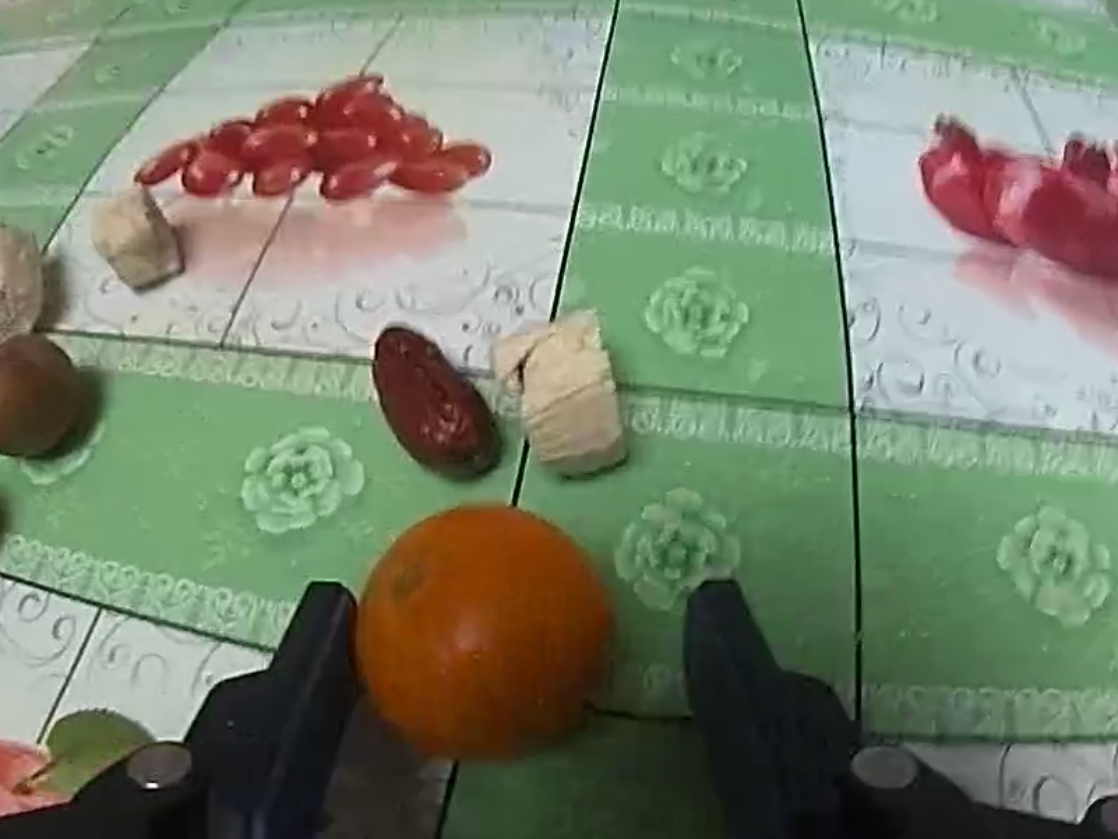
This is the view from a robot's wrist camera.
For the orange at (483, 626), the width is 0.032 m.
